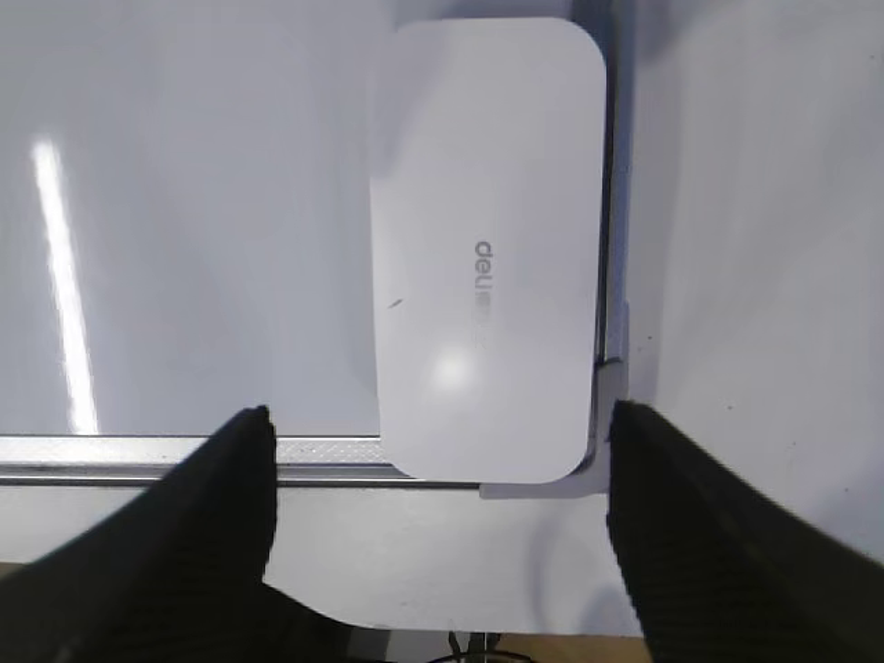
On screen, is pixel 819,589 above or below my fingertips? below
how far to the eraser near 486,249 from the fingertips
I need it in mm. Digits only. 75
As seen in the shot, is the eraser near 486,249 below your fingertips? no
